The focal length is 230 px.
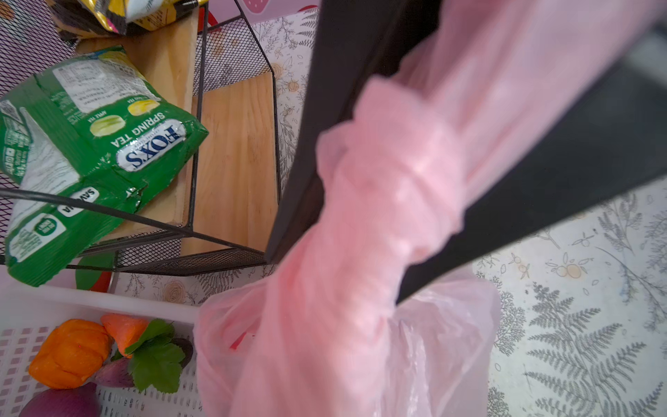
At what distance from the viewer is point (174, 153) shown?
6.16 inches

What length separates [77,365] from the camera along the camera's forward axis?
0.909 feet

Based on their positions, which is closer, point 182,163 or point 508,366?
point 182,163

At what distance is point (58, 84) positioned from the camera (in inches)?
5.96

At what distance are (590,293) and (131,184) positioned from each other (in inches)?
15.87

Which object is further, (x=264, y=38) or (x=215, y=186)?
(x=264, y=38)

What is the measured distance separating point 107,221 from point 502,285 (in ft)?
1.148

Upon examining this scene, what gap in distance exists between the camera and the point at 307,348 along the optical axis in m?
0.064

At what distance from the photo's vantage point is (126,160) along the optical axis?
5.71 inches

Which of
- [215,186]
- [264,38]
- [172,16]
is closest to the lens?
[172,16]

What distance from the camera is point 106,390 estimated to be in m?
0.317

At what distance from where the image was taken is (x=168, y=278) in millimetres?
345

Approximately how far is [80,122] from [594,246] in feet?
1.439

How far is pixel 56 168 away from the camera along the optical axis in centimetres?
14.0

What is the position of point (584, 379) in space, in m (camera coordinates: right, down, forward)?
(0.239, 0.136, 0.212)

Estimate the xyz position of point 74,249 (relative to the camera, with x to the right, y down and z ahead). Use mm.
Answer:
(-159, 18, 148)

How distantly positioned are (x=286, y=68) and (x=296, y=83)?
0.126ft

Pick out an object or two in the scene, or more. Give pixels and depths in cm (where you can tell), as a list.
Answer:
- orange pumpkin [68,353]: 27.4 cm
- carrot [122,329]: 26.9 cm
- white basket [108,299]: 23.2 cm
- twisted pink handle [389,188]
